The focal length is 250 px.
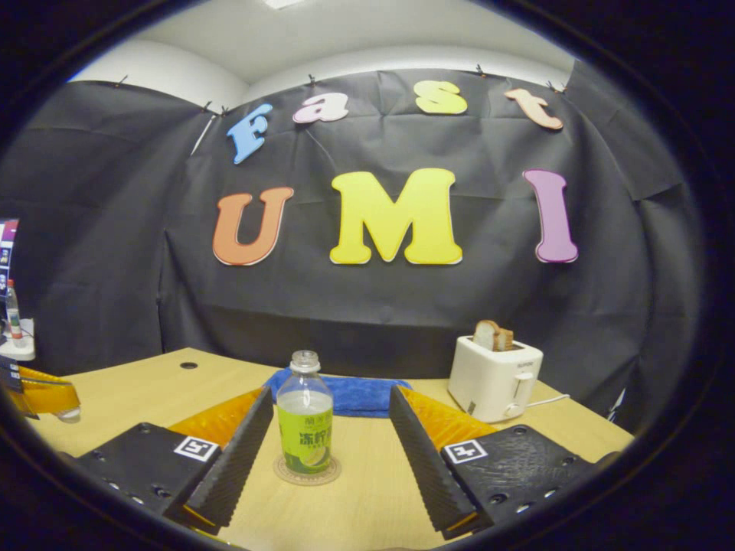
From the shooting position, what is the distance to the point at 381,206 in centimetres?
68.3

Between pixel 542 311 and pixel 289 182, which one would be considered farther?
pixel 289 182

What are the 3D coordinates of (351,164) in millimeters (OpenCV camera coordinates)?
(-43, -412, 728)

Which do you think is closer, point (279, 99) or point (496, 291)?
point (496, 291)

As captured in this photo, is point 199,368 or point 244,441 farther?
point 199,368

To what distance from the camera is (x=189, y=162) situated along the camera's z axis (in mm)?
882

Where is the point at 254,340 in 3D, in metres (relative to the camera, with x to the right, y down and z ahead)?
(-0.350, 0.232, 0.691)

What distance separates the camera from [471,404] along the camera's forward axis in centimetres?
40.1

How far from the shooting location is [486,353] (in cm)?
40.5

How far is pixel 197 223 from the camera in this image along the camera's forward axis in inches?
31.46

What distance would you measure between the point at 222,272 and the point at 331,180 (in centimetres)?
51.1

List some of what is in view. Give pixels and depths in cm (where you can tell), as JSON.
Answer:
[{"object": "round coaster", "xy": [309, 479]}, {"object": "white toaster", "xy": [493, 379], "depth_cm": 35.8}, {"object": "water bottle", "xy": [304, 428]}]

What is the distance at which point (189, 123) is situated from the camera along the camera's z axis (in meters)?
0.821

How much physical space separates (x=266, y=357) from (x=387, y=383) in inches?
15.43

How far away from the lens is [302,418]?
204 mm

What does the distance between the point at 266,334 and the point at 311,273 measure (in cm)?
25.8

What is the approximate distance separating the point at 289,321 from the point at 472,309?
0.507m

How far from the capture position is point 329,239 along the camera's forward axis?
2.289 ft
